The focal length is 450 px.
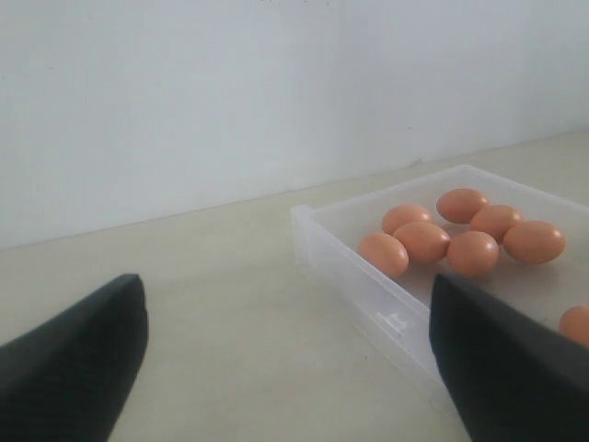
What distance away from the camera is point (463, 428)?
29.9 centimetres

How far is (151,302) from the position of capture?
46.6cm

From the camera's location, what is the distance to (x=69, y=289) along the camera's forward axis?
526 millimetres

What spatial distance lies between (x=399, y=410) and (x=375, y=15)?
50.4 cm

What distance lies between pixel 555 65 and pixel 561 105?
7.7 cm

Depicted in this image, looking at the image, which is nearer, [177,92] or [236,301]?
[236,301]

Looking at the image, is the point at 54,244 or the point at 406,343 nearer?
the point at 406,343

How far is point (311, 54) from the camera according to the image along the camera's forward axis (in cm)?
62.8

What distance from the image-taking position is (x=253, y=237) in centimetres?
59.2

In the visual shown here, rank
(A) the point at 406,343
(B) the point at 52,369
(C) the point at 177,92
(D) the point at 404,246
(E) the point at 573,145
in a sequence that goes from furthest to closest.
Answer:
(E) the point at 573,145 > (C) the point at 177,92 > (D) the point at 404,246 > (A) the point at 406,343 > (B) the point at 52,369

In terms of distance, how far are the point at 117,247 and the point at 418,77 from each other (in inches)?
19.75

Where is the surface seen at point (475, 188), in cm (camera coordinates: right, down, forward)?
(21.2, -1.4, 53.0)

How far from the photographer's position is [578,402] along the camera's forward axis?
0.200 ft

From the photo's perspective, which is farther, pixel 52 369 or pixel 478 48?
pixel 478 48

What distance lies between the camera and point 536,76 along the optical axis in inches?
29.45

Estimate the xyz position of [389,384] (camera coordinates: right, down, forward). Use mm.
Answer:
(74, 141, 349)

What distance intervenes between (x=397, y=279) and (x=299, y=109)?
0.32 meters

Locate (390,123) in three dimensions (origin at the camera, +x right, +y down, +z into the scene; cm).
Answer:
(15.5, -12.2, 71.9)

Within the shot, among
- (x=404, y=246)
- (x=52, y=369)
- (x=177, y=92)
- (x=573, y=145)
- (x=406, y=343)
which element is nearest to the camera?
(x=52, y=369)

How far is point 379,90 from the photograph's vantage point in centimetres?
68.7

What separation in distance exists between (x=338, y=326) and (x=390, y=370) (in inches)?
2.66

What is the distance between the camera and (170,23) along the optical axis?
1.838 ft

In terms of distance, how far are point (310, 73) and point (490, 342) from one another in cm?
59.2
